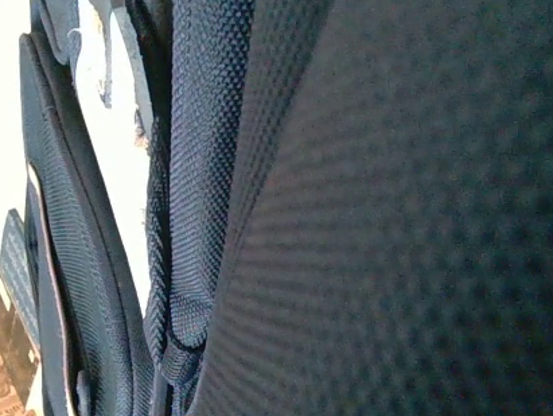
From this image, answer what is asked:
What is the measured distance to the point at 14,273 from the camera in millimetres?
595

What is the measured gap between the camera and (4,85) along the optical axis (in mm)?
490

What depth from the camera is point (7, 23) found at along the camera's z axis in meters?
0.447

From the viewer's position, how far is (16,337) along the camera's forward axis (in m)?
0.660
